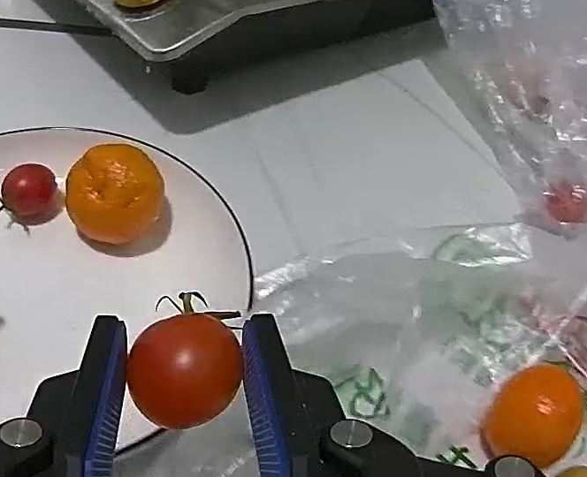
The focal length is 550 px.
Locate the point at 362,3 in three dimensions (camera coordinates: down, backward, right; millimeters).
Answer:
(-173, -380, 57)

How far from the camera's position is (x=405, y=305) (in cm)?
22.3

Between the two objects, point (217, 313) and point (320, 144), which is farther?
point (320, 144)

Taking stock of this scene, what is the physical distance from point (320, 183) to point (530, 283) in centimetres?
13.3

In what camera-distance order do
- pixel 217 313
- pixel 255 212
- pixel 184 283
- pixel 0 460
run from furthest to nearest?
pixel 255 212, pixel 184 283, pixel 217 313, pixel 0 460

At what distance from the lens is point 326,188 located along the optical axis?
0.314 meters

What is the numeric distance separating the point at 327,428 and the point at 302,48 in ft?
1.184

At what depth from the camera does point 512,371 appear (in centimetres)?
23.8

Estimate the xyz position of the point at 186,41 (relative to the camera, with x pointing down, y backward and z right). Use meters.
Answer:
(-0.104, -0.269, -0.054)

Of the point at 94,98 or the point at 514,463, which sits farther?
the point at 94,98

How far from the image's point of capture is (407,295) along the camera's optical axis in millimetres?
223

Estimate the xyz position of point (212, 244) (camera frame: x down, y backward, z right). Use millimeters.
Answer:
(3, -238, -35)

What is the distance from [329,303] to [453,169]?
19.5cm

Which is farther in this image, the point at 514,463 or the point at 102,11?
the point at 102,11

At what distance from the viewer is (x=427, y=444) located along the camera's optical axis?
21.5 cm

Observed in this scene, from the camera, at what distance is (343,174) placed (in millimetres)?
325

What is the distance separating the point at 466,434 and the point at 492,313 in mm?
59

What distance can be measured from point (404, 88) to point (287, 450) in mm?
374

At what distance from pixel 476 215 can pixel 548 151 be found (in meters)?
0.068

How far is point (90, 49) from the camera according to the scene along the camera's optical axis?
0.374 meters

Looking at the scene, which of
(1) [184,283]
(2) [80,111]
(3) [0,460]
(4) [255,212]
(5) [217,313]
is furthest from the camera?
(2) [80,111]

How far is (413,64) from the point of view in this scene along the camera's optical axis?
44.6 centimetres

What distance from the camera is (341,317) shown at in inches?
8.17
